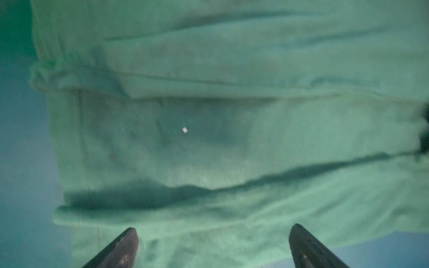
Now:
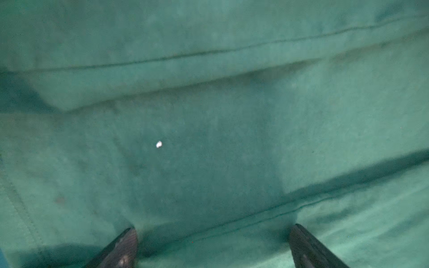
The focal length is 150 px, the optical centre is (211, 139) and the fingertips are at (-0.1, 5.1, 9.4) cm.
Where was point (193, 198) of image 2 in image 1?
[198, 169]
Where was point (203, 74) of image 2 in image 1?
[220, 94]
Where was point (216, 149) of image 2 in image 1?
[218, 139]
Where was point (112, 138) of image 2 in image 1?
[156, 121]
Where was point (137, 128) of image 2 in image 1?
[172, 118]
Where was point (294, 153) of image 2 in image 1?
[263, 150]
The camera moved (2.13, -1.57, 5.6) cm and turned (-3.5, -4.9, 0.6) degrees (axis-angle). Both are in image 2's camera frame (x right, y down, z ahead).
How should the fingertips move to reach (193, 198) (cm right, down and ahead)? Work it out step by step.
Match in image 1: (198, 169)
Lens distortion: small
Corrected for the turn = (198, 169) rotated by (3.5, 4.9, -0.6) degrees = (211, 160)
Shift in y = 160 − 198 = -38 px
Pixels from centre = 160 − 139 = 21 px
Depth = (focal length × move down − pixels from centre × move ahead) ÷ shift = (150 × (-1.57) − 21 × 5.6) ÷ (-38) = (-235.5 − 117.6) ÷ (-38) = -353.1 ÷ (-38) = 9.3 cm
Right of the camera ≈ -1.1 cm
Down from the camera ≈ 3.4 cm
From the fingertips = (right, down, depth) − fingertips = (-1.1, 3.4, 9.3) − (-0.1, 5.1, 9.4) = (-1.0, -1.7, -0.1) cm
Between the fingers? maybe
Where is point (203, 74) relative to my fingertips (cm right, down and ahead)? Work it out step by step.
Match in image 1: (220, 94)
Lens distortion: small
Corrected for the turn = (220, 94) rotated by (3.5, 4.9, -0.6) degrees = (233, 83)
Shift in x = 233 − 203 = 30 px
Pixels from centre = 233 − 211 = 22 px
Depth = (focal length × move right − pixels from centre × move ahead) ÷ shift = (150 × 2.13 − 22 × 5.6) ÷ 30 = (319.5 − 123.2) ÷ 30 = 196.3 ÷ 30 = 6.5 cm
Right of the camera ≈ -0.4 cm
Down from the camera ≈ -2.6 cm
From the fingertips = (right, down, depth) − fingertips = (-0.4, -2.6, 6.5) − (-0.1, 5.1, 9.4) = (-0.3, -7.7, -2.9) cm
Between the fingers? no
